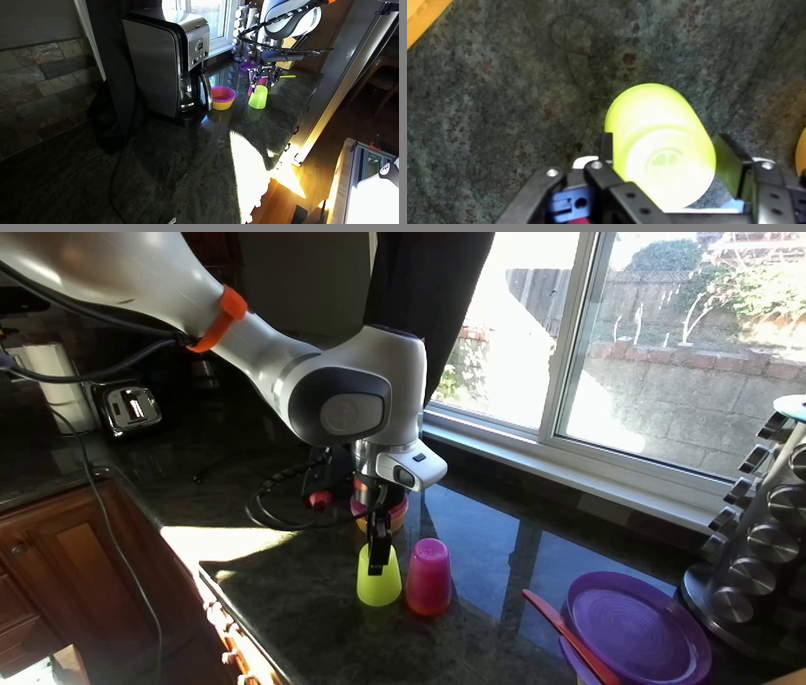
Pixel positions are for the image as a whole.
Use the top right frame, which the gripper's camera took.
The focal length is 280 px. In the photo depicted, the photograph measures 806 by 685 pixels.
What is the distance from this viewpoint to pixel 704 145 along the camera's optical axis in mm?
149

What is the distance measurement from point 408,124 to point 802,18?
330mm

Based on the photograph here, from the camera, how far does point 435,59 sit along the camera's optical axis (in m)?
0.227

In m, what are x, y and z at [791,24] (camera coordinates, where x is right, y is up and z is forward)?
(0.142, 0.067, 0.213)

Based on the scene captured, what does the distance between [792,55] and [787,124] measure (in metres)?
0.057

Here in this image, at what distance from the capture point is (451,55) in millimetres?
227

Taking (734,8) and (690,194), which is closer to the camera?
(690,194)

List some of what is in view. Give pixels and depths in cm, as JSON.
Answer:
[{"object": "upside-down yellow cup", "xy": [668, 169], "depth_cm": 15.2}, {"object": "table", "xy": [519, 96], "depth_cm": 23.2}]

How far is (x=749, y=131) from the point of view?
232 mm

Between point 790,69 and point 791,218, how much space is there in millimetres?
178

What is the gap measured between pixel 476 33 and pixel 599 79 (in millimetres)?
103

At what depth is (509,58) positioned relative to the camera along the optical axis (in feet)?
0.739

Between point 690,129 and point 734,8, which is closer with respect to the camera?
point 690,129

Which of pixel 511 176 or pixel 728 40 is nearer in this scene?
pixel 728 40

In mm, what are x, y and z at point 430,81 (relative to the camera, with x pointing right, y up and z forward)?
(-143, 25, 231)

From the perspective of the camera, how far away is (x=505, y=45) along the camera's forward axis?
223mm

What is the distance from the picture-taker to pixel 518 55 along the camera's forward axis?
22.5 cm

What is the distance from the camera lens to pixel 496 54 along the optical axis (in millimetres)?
225
